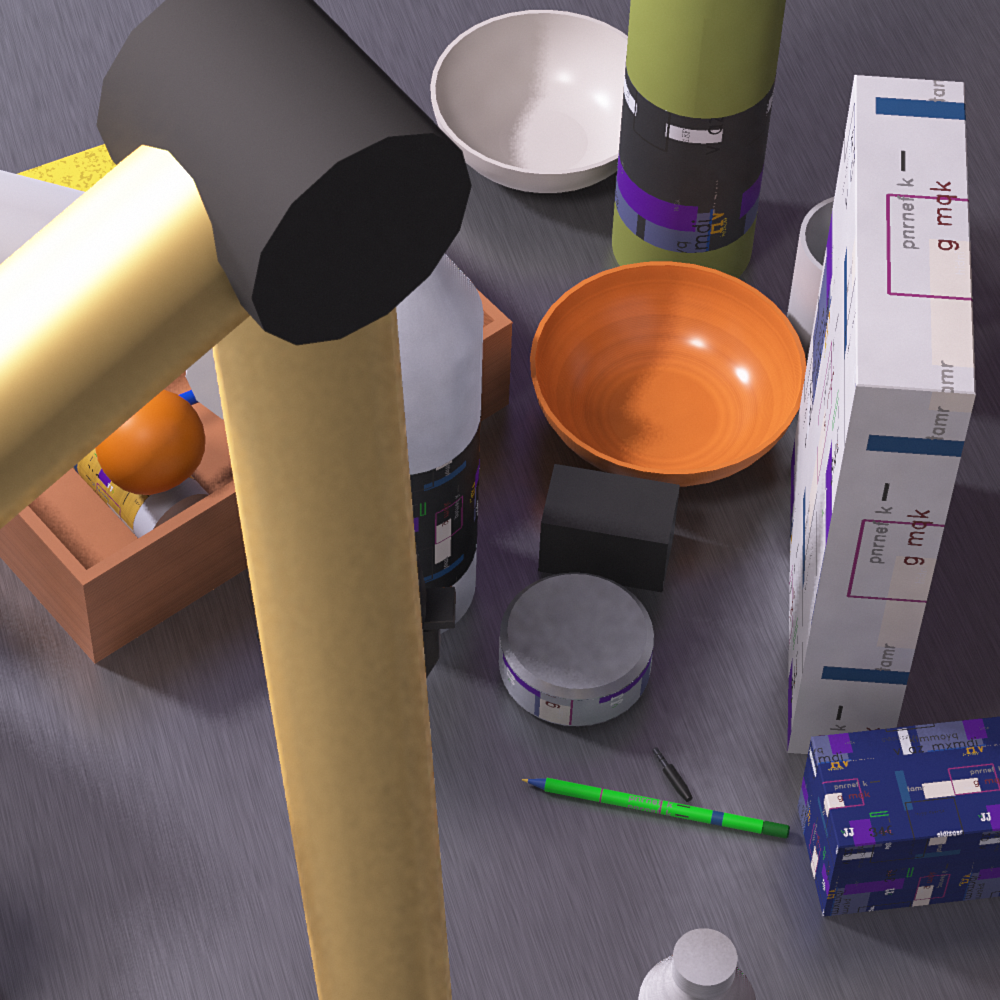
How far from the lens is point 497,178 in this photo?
1842mm

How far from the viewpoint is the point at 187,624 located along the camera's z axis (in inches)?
65.87

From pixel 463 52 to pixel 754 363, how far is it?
0.297 meters

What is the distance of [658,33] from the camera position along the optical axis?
1670 mm

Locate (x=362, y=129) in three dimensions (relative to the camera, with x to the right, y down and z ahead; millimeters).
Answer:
(-37, -99, 796)

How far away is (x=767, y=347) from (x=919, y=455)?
363 mm

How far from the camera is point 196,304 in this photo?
81.7 cm

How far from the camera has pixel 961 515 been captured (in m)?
1.733

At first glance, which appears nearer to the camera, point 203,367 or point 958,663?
point 203,367

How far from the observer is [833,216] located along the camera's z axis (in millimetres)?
1572

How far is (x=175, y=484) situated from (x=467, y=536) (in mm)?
165

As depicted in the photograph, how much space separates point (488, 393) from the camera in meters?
1.751

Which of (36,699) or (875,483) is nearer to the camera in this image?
(875,483)

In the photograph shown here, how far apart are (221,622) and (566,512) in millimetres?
204

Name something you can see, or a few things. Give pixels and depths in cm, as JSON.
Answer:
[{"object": "box", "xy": [880, 407], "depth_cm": 138.9}, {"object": "can", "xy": [575, 649], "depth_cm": 162.7}]

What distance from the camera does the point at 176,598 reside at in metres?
1.668

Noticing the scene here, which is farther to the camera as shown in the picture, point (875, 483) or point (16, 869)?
point (16, 869)

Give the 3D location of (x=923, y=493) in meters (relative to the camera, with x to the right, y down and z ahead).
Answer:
(0.205, -0.003, 1.439)
